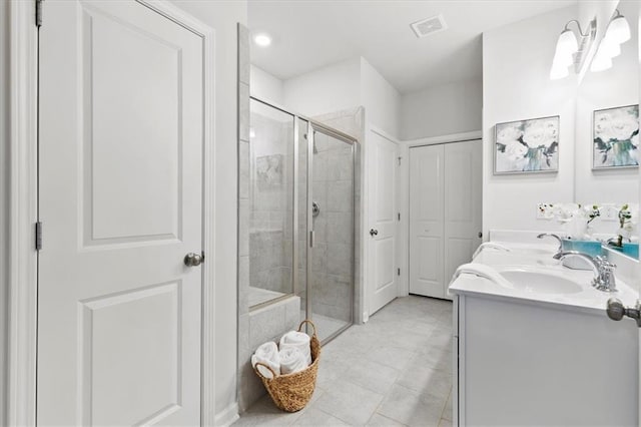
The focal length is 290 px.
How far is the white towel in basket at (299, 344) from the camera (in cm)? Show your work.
Edge pixels: (306, 333), (306, 363)
True size ≈ 18.7 cm
Size in the image = 363 - 333 = 30 px
Depth = focal length · true size / size in the image = 290 · 18.7 / 30 = 180.8 cm
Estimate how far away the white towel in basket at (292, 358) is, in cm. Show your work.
Edge pixels: (279, 361), (309, 361)
True size ≈ 17.0 cm
Size in the image = 309 - 279 = 30 px
Depth = focal length · true size / size in the image = 290 · 17.0 / 30 = 164.3 cm
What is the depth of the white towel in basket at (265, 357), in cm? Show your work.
Edge pixels: (268, 341), (268, 378)
True size ≈ 20.6 cm
Size in the image = 378 - 341 = 37 px
Depth = focal length · true size / size in the image = 290 · 20.6 / 37 = 161.5 cm
